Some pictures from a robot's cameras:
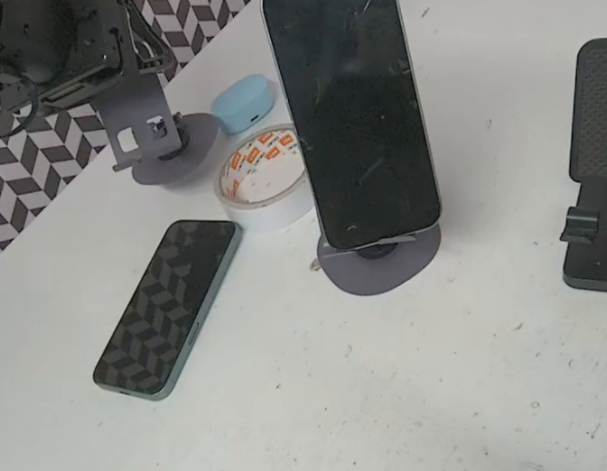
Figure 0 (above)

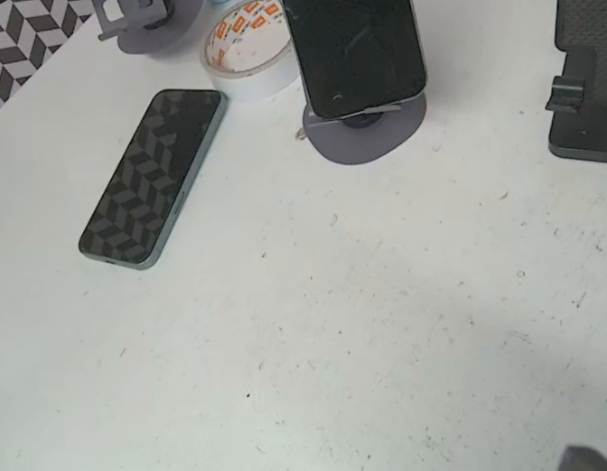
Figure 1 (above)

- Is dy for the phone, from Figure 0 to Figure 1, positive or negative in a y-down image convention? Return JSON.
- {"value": "negative"}
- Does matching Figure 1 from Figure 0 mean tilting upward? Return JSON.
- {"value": "no"}
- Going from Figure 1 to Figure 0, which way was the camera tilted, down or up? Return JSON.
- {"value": "up"}
